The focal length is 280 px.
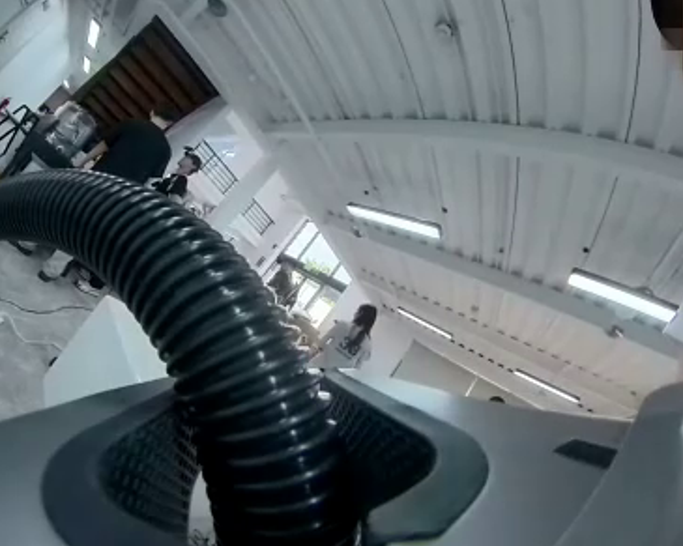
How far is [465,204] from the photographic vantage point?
279.0 cm

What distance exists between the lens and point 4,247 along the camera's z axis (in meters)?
1.162

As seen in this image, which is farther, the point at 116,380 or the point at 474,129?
the point at 474,129

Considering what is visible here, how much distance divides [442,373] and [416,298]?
175.6 cm

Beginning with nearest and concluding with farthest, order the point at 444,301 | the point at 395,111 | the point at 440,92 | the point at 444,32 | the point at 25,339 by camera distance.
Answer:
the point at 25,339 < the point at 444,32 < the point at 440,92 < the point at 395,111 < the point at 444,301

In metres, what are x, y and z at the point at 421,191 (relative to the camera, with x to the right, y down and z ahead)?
(0.875, -0.839, 2.996)

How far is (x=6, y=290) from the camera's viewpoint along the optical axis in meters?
0.959

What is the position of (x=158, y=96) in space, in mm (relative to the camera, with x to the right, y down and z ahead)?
(-2416, -2449, 2872)

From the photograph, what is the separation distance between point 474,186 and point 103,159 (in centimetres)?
311.5

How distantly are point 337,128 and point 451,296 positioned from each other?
10.918 ft

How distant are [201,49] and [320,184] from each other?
245.0 cm

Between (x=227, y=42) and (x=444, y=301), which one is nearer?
(x=227, y=42)

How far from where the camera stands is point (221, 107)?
297.0cm

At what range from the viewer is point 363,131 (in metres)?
2.424

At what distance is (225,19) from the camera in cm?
197.3

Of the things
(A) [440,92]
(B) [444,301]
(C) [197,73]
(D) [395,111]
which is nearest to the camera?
(A) [440,92]

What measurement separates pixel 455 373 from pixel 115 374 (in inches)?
247.41

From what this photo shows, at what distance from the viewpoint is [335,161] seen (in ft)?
11.138

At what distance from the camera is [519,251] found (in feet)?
9.390

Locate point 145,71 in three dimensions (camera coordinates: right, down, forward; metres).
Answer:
(-2.485, -2.700, 2.579)

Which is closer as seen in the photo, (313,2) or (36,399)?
(36,399)

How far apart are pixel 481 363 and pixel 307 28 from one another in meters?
6.223

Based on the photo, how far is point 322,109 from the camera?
264.7 centimetres
